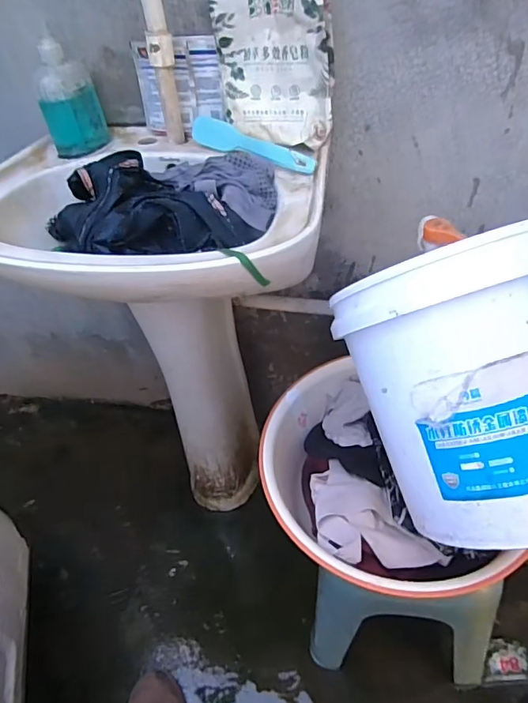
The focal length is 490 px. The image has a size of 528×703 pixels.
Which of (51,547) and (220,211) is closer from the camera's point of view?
(220,211)

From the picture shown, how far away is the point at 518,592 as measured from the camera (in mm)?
938

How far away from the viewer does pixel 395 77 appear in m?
0.664

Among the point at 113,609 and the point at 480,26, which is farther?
the point at 113,609

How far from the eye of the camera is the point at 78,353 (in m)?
1.216

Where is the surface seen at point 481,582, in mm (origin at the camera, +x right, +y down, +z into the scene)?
(242, 257, 540)

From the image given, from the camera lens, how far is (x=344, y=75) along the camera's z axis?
67.3 centimetres

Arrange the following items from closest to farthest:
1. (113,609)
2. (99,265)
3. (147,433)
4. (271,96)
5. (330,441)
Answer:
(99,265) < (271,96) < (330,441) < (113,609) < (147,433)

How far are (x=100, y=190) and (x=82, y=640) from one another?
0.874 m

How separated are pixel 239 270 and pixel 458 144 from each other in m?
0.436

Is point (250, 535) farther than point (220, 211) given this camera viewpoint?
Yes

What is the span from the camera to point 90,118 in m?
0.715

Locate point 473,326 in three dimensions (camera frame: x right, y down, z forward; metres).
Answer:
(0.175, -0.021, 0.407)

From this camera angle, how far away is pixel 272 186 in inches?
24.13

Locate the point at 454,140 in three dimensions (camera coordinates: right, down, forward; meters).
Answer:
(0.276, -0.306, 0.706)

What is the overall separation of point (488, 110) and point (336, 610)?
0.776 meters

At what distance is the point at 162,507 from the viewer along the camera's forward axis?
3.641 feet

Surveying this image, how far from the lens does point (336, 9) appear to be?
0.618 meters

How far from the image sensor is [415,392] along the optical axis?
437mm

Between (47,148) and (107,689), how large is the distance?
95.2 centimetres

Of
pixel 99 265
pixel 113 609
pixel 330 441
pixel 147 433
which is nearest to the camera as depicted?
pixel 99 265

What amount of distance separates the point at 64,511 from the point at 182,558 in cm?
33.6

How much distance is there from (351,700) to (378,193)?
119.3cm
